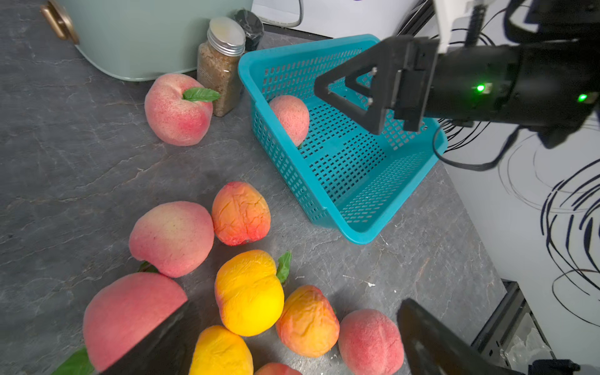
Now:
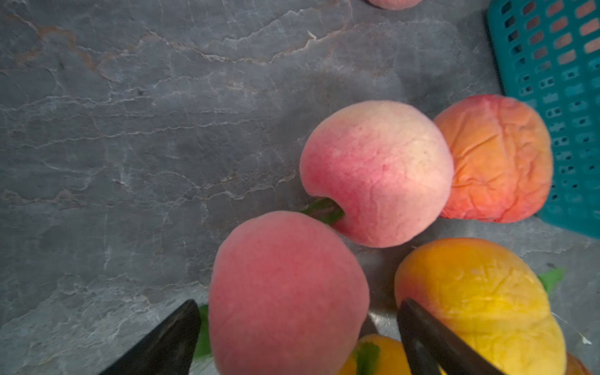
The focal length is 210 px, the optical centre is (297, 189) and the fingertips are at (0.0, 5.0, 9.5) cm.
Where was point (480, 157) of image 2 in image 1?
[225, 213]
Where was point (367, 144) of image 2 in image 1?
[146, 230]
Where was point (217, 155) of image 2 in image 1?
[77, 257]
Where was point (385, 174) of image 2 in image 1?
[155, 241]
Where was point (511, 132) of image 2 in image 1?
[236, 198]
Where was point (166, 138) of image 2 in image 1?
[34, 258]
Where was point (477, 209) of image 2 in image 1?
[234, 237]
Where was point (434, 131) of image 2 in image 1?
[183, 213]
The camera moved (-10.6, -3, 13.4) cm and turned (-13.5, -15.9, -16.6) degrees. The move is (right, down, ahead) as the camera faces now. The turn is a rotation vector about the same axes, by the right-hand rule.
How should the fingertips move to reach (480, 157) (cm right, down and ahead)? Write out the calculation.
Match in image 1: (225, 213)
Lens distortion: small
Without the rotation = (225, 213) rotated by (13.5, 15.9, 16.6) degrees = (288, 151)
Parallax in x = 288 - 480 = -192 px
Pixels from centre = 288 - 297 = -9 px
Depth = (focal length * move right - pixels from centre * move ahead) / parallax = (210 * (-10.6) - (-9) * 13.4) / (-192) = (-2226 - (-120.6)) / (-192) = -2105.4 / (-192) = 11.0 cm
Right of the camera = (x - centre x) * depth / focal length = (480 - 297) * 11.0 / 210 = 9.6 cm
Down from the camera = (y - centre y) * depth / focal length = (157 - 189) * 11.0 / 210 = -1.7 cm
Offset = (right, down, depth) - fingertips = (9.6, -1.7, 11.0) - (0.0, 5.0, 9.5) = (9.6, -6.7, 1.5) cm
Would the fingertips close on that exact spot? no
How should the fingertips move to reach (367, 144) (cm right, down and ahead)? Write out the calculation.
Match in image 1: (146, 230)
Lens distortion: small
Without the rotation = (146, 230) rotated by (13.5, 15.9, 16.6) degrees = (223, 147)
Parallax in x = 223 - 367 = -144 px
Pixels from centre = 223 - 297 = -74 px
Depth = (focal length * move right - pixels from centre * move ahead) / parallax = (210 * (-10.6) - (-74) * 13.4) / (-144) = (-2226 - (-991.6)) / (-144) = -1234.4 / (-144) = 8.6 cm
Right of the camera: about 2.8 cm
Down from the camera: about -1.7 cm
Offset = (right, down, depth) - fingertips = (2.8, -1.7, 8.6) - (0.0, 5.0, 9.5) = (2.8, -6.7, -0.9) cm
Would the fingertips close on that exact spot? no
